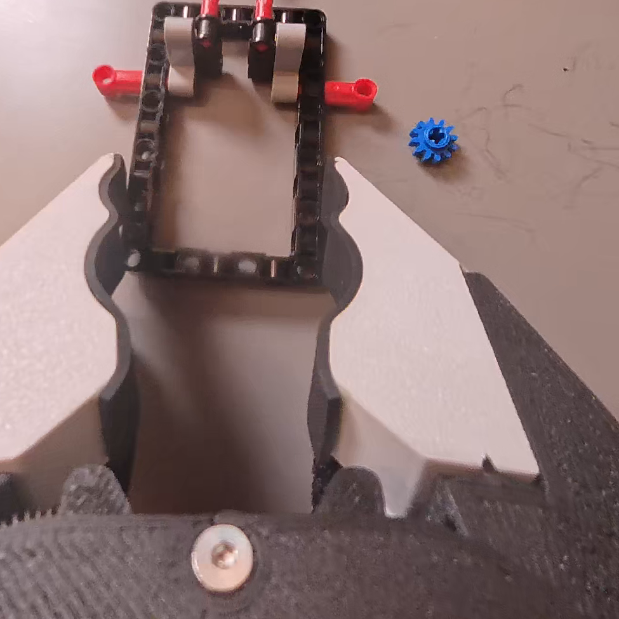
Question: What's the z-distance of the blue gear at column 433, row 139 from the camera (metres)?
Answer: 0.157

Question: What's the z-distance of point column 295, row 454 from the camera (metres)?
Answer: 0.150

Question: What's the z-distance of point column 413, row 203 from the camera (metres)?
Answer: 0.159

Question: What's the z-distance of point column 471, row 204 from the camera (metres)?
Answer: 0.161

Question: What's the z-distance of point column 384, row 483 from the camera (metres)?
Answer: 0.076

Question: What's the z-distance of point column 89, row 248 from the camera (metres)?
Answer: 0.091

